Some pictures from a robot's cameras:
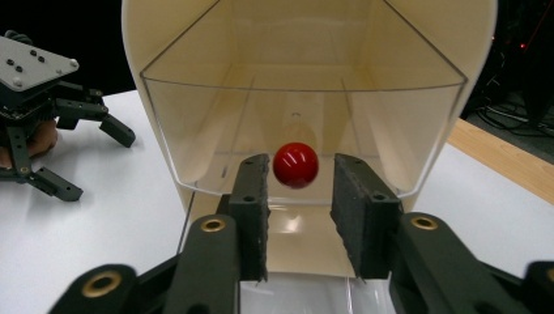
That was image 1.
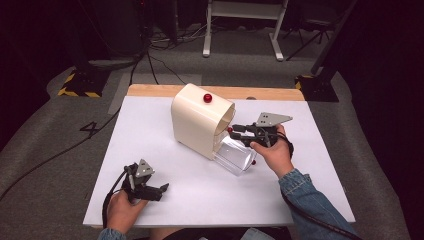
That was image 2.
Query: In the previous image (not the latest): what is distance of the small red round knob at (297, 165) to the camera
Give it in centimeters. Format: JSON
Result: {"estimate_cm": 10.4}
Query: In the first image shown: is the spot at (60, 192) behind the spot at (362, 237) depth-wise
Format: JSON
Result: {"estimate": true}
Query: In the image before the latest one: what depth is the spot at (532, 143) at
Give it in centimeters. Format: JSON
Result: {"estimate_cm": 152.5}
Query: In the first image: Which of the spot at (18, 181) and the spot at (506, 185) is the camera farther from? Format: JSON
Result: {"estimate": "spot at (506, 185)"}
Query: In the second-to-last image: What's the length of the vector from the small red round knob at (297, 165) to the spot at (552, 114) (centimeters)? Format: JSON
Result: {"estimate_cm": 234.4}
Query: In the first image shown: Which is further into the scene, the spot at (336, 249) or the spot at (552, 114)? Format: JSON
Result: {"estimate": "spot at (552, 114)"}
